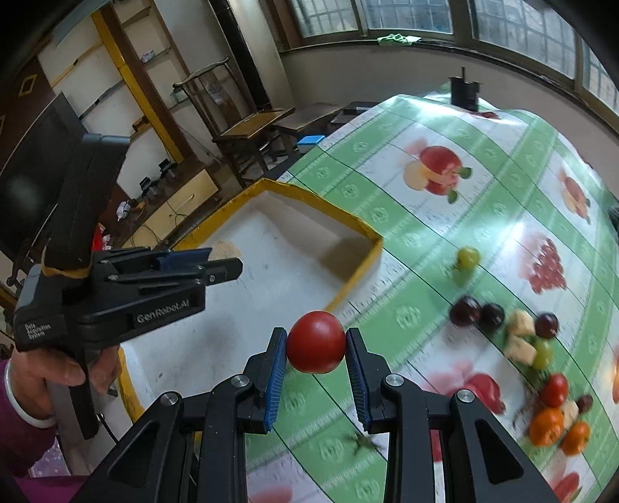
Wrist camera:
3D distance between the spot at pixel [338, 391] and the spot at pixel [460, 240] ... 20.1 cm
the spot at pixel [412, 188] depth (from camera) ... 26.0 cm
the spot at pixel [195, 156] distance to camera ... 159.9 cm
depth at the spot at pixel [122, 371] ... 19.4 cm
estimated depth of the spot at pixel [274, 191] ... 29.7 cm
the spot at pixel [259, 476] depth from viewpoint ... 15.3 cm
